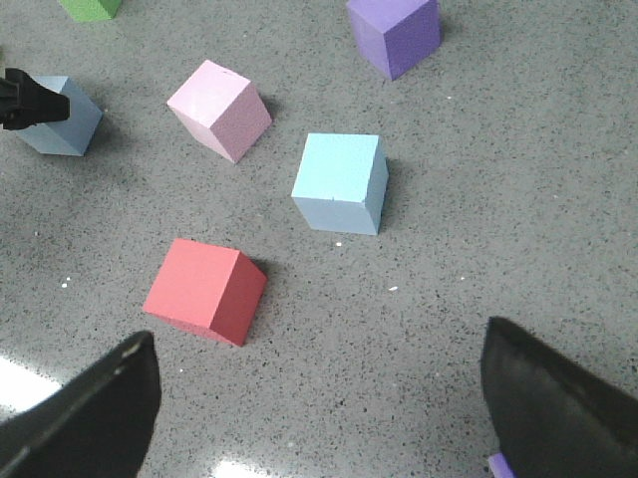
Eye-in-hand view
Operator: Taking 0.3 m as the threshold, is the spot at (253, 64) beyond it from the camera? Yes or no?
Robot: Yes.
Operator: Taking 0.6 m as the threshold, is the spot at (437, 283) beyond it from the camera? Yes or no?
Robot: No.
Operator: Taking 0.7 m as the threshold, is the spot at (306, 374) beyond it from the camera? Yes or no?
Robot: No.
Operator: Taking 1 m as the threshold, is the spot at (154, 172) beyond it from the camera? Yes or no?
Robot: No.
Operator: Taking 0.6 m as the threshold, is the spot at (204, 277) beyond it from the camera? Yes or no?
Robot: No.
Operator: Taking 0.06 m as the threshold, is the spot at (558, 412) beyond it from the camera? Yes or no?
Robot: Yes.
